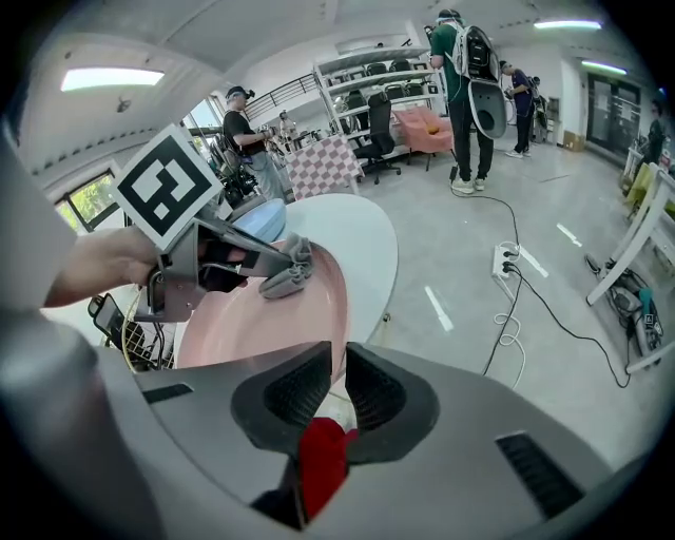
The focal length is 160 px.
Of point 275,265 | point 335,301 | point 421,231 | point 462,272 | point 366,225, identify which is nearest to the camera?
point 335,301

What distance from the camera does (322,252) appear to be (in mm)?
198

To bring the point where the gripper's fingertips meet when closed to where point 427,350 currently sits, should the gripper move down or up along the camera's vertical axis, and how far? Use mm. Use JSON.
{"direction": "down", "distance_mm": 340}

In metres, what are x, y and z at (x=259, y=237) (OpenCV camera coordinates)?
(-0.144, -0.050, 0.271)

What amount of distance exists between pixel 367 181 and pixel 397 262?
2.216 meters

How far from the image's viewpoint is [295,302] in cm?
16.5

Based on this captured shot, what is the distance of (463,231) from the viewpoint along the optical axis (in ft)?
3.192

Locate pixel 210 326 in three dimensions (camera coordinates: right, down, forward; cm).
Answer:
(-19.1, 9.1, 19.2)

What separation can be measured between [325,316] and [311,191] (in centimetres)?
161.8

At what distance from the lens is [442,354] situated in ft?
1.954

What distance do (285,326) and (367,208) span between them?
22.8 centimetres

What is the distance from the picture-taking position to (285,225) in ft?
1.113

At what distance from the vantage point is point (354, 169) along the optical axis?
1412 mm

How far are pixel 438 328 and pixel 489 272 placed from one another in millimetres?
469

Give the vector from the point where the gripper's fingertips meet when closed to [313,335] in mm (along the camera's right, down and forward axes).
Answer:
(-17, 12, 32)

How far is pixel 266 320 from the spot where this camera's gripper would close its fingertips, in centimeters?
8.9

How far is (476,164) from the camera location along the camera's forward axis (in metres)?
1.506

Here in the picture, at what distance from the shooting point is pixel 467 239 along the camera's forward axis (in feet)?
3.015

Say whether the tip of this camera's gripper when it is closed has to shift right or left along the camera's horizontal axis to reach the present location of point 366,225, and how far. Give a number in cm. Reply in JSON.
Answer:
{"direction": "right", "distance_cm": 4.8}

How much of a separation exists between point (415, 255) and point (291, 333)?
40.55 inches

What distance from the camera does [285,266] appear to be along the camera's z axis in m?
0.190

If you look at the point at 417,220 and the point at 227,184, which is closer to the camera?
the point at 417,220

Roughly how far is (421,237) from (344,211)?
0.990 metres

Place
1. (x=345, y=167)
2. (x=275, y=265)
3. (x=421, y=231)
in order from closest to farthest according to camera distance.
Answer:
(x=275, y=265), (x=421, y=231), (x=345, y=167)

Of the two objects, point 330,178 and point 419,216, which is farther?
point 330,178

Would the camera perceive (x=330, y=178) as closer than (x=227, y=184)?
Yes

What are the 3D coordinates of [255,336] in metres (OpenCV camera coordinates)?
(-0.089, 0.076, 0.151)
